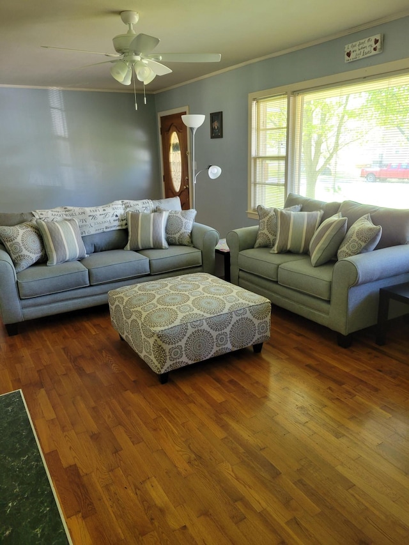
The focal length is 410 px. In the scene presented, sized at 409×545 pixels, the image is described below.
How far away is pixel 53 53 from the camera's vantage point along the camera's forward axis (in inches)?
161

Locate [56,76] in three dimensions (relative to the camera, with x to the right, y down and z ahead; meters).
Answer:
(-1.91, -2.53, 5.25)

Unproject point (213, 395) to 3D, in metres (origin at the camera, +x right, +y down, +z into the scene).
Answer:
(0.05, 0.74, 2.44)

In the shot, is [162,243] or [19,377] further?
[162,243]

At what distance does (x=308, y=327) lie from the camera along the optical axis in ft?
11.0

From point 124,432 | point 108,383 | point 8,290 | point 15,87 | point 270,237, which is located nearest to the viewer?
point 124,432

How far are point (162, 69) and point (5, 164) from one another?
12.2 ft

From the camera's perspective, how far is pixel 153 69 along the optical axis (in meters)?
3.29

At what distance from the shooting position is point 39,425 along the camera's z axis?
2.21m

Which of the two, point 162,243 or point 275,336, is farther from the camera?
point 162,243

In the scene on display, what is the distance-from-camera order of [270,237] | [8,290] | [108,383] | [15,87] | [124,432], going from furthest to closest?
[15,87] → [270,237] → [8,290] → [108,383] → [124,432]

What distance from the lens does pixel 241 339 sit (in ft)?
8.96

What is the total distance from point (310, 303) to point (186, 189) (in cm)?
404

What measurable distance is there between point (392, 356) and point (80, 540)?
2.22m

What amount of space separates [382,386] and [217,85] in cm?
439

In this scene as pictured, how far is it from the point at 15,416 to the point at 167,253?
308 centimetres

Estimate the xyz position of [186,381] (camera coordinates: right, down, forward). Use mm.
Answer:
(-116, 696, 2598)

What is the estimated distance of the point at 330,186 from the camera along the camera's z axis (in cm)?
421

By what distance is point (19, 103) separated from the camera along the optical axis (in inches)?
233

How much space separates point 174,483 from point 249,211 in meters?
3.90

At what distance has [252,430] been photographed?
2.11 meters

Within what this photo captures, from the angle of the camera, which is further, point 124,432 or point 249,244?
point 249,244

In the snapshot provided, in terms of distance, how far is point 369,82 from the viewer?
3580 mm
